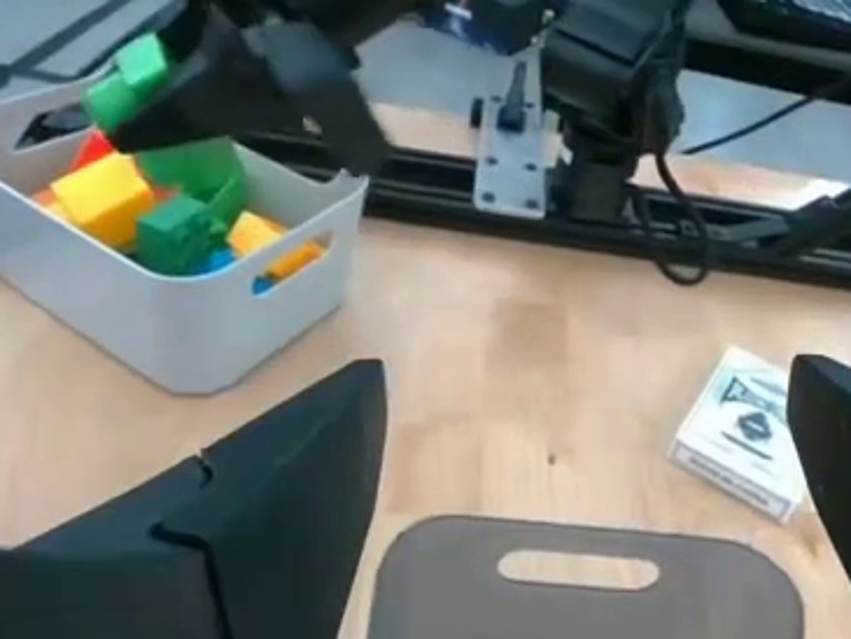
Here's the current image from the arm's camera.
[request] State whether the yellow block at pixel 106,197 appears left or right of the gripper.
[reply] left
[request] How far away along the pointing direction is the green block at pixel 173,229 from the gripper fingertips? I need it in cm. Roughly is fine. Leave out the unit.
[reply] 25
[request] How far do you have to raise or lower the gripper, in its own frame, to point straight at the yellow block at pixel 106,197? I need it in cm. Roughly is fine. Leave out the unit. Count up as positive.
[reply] -5
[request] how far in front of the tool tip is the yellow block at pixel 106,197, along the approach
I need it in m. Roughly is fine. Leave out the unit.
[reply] 0.27
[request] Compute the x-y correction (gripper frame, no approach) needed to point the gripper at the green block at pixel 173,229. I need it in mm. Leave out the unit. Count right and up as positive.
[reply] [-179, -61]
